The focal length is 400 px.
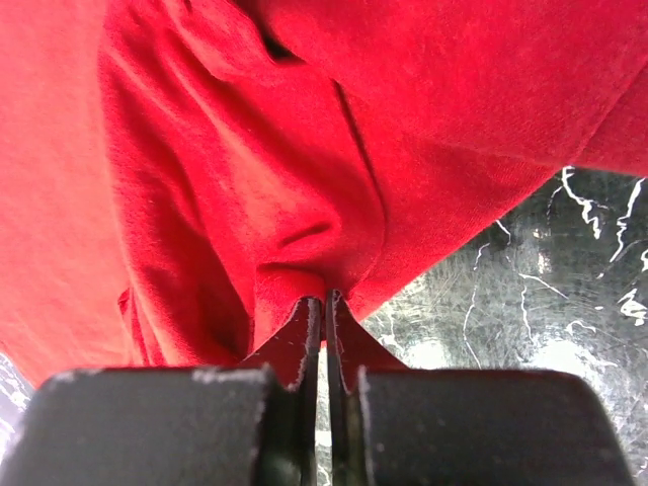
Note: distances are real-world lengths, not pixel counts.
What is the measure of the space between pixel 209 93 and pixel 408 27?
6.6 cm

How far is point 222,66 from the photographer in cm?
12.0

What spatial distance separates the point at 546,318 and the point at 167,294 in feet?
0.463

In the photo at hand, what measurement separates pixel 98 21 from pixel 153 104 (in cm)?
4.7

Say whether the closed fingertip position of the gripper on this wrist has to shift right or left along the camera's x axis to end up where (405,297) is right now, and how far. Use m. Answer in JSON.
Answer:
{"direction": "right", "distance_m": 0.033}

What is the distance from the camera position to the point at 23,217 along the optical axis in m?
0.243

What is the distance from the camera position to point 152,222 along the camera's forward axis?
0.148m

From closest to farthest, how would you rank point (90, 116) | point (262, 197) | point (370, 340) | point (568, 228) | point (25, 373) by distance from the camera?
1. point (370, 340)
2. point (568, 228)
3. point (262, 197)
4. point (90, 116)
5. point (25, 373)

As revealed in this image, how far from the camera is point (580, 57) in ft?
0.295

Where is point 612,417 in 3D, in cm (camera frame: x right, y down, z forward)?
(10.8, 6.5, 14.9)

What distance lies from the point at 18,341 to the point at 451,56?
16.64 inches

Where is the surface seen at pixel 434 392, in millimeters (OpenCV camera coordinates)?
(9, 12, 33)

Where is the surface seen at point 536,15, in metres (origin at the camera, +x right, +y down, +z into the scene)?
(0.047, -0.053, 0.089)

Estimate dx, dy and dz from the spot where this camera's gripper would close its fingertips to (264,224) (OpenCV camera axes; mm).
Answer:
(-22, -28, 2)

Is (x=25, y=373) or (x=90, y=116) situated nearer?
(x=90, y=116)

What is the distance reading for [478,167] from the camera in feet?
0.389

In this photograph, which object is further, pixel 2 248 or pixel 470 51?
pixel 2 248

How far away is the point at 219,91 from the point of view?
129mm

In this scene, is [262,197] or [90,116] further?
[90,116]

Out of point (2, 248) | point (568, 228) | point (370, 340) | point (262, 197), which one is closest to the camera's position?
point (370, 340)

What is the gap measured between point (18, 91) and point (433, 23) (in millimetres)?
197

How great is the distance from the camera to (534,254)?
13.0 cm

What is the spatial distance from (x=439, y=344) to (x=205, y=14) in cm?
14.4

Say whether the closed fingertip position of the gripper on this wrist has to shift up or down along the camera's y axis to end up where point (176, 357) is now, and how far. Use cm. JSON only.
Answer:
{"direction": "down", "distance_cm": 2.5}

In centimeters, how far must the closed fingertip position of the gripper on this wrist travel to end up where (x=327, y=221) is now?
3.2

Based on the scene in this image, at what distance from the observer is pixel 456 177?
0.402 ft

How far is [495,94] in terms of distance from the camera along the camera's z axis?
0.325ft
